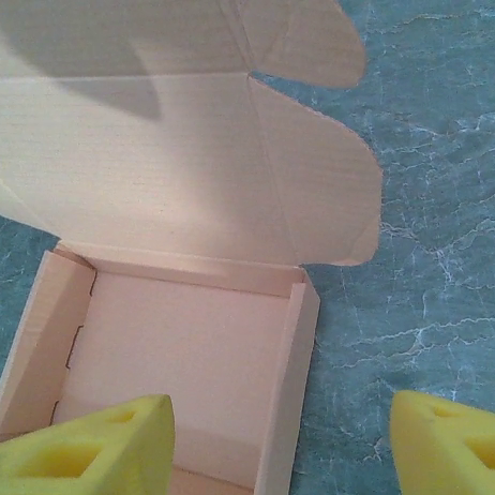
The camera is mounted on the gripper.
Is it a move to the right to line the TCP up with the paper box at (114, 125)? Return a boolean. -> False
Approach-axis distance from fingertips to the paper box, please. Roughly is fine. -> Approx. 75mm.
Seen from my wrist camera, is the paper box above or below my line, and how far? Roughly is fine. -> Roughly 50mm up.
